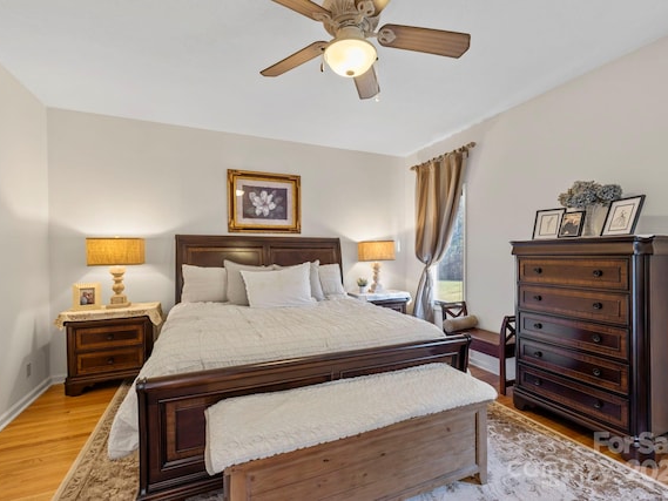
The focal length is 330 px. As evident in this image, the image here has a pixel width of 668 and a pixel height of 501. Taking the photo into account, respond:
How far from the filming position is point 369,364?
210cm

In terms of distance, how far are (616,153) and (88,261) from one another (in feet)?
14.9

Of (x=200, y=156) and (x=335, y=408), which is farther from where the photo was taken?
(x=200, y=156)

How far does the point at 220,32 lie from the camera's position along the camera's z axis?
85.8 inches

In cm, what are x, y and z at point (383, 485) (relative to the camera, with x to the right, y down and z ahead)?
(24, 112, 159)

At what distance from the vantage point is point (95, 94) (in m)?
3.06

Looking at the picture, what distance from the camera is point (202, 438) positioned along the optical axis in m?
1.76

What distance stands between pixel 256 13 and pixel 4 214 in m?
2.45

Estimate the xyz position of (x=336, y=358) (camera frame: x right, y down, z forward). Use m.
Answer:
(0.02, 0.65, 2.00)

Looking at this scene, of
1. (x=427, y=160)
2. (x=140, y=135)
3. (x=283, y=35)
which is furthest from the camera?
(x=427, y=160)

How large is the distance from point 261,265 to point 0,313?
2207 millimetres

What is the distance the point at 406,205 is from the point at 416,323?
2.75 m

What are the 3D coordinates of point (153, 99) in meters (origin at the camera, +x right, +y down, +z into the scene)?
(-1.68, -1.41, 3.14)

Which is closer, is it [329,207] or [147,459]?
[147,459]

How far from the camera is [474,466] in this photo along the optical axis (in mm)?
1793

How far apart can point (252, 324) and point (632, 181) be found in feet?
9.59

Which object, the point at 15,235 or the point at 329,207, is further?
the point at 329,207

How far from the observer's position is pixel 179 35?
2216 mm

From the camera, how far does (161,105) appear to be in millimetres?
3262

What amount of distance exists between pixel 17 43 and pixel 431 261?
166 inches

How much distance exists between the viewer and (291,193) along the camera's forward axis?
4.30m

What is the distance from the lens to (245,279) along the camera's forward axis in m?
3.27

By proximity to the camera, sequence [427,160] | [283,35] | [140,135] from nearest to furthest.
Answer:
[283,35] < [140,135] < [427,160]
